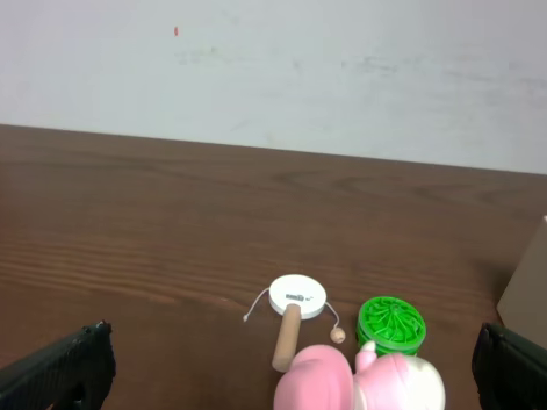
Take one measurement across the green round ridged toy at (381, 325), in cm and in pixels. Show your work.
Real size: about 5.2 cm
Edges: (358, 325), (424, 325)
Size in the image = 424 - 358 = 66 px
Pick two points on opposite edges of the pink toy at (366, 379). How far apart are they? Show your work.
Real size: about 9.9 cm
Edges: (281, 379), (440, 379)
Size in the image = 440 - 281 = 159 px
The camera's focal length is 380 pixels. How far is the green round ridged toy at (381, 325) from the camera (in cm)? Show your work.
Depth = focal length * real size / size in the image = 380 * 5.2 / 66 = 29.9 cm
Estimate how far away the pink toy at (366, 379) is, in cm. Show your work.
Depth = focal length * real size / size in the image = 380 * 9.9 / 159 = 23.7 cm
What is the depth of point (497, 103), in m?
0.545
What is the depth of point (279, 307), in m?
0.314
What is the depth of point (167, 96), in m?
0.585
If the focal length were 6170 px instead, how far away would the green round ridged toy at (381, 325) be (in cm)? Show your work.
Depth = focal length * real size / size in the image = 6170 * 5.2 / 66 = 486.1 cm
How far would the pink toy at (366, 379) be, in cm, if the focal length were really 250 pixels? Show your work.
Depth = focal length * real size / size in the image = 250 * 9.9 / 159 = 15.6 cm
